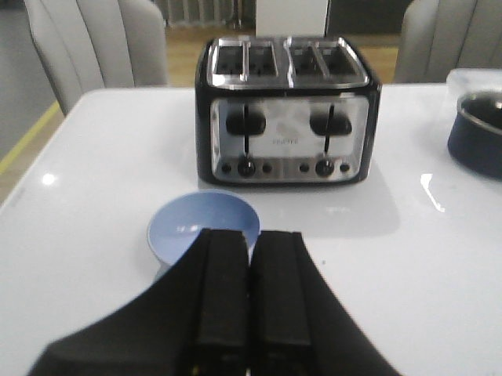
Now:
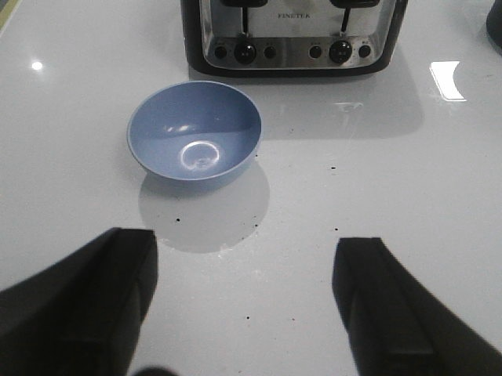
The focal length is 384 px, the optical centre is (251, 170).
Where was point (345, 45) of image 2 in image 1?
[328, 163]
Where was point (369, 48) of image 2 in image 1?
[347, 165]
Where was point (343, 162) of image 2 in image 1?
[333, 259]
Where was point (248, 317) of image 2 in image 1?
out of view
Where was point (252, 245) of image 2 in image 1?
hidden
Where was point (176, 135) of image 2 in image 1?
[187, 233]
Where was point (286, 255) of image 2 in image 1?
hidden
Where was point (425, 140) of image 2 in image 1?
[403, 240]
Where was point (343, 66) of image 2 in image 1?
[327, 179]
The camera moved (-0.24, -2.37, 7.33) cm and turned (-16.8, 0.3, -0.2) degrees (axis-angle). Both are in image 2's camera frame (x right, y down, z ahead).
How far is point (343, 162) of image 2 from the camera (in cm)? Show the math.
In image 1: (333, 259)
Lens distortion: small
Without the rotation = (333, 259) rotated by (16.8, -0.3, 0.2) degrees = (329, 145)
Parallax in y = 145 − 162 = -17 px
Pixels from centre = 145 − 170 = -25 px
Depth = (focal length × move down − pixels from centre × move ahead) / parallax = (384 × (-2.37) − (-25) × 7.33) / (-17) = (-910.08 − (-183.25)) / (-17) = -726.83 / (-17) = 42.8 cm
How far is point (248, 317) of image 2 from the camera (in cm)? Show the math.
In image 1: out of view, so can't triangulate
Estimated depth ≈ 32.7 cm
